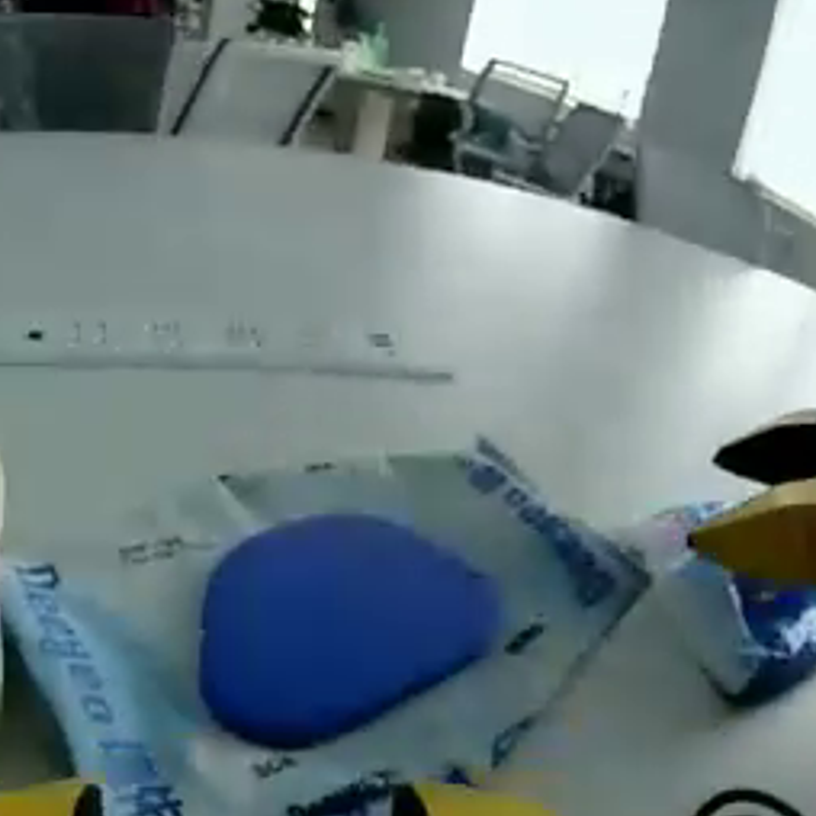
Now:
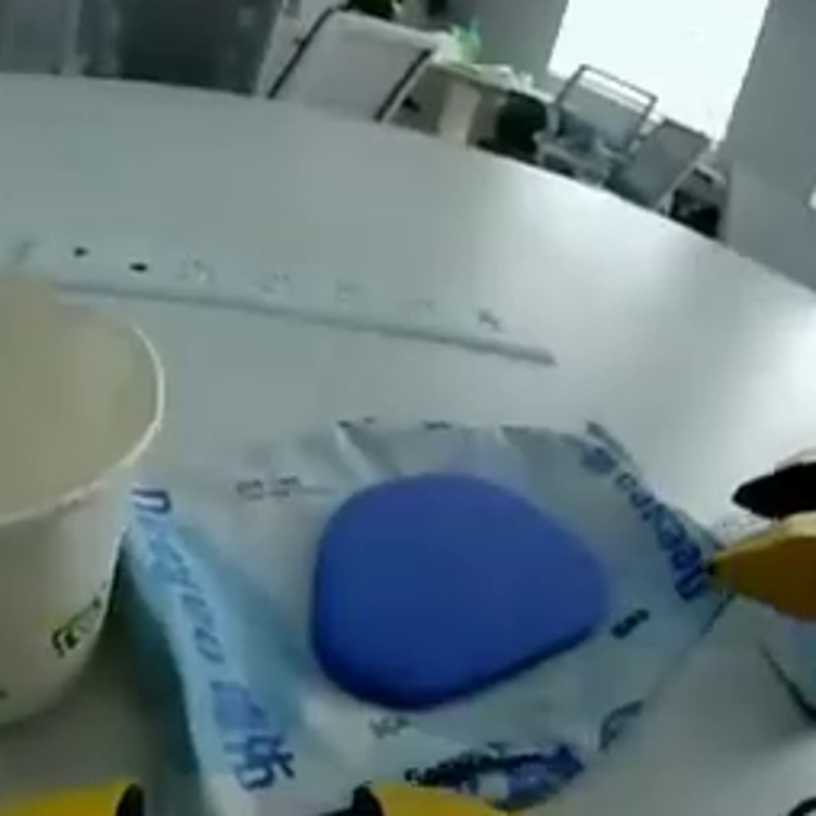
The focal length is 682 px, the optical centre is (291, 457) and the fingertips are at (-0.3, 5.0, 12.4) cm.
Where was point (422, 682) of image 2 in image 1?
[309, 720]
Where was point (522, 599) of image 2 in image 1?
[408, 627]
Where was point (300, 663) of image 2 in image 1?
[189, 714]
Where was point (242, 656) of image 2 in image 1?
[131, 715]
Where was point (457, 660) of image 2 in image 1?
[344, 694]
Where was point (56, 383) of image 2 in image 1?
out of view
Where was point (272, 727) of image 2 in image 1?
[161, 777]
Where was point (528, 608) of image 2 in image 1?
[415, 636]
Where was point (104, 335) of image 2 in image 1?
out of view
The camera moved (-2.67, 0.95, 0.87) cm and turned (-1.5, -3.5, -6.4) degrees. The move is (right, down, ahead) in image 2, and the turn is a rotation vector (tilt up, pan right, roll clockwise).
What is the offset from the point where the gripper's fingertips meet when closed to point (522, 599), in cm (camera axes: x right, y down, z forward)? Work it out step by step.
In image 1: (408, 627)
Lens distortion: too large to triangulate
Depth by eye ≈ 18.8 cm
Right of the camera ≈ 6.7 cm
Down from the camera ≈ 4.1 cm
From the fingertips = (right, down, depth) - fingertips = (6.7, 4.1, 18.8) - (-0.3, 5.0, 12.4) = (7.0, -0.9, 6.4) cm
Is that point where the fingertips would close? no
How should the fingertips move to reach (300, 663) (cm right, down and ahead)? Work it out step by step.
In image 1: (189, 714)
Lens distortion: too large to triangulate
Depth by eye ≈ 16.6 cm
Right of the camera ≈ 0.2 cm
Down from the camera ≈ 5.2 cm
From the fingertips = (right, down, depth) - fingertips = (0.2, 5.2, 16.6) - (-0.3, 5.0, 12.4) = (0.5, 0.2, 4.2) cm
Is that point where the fingertips would close? no
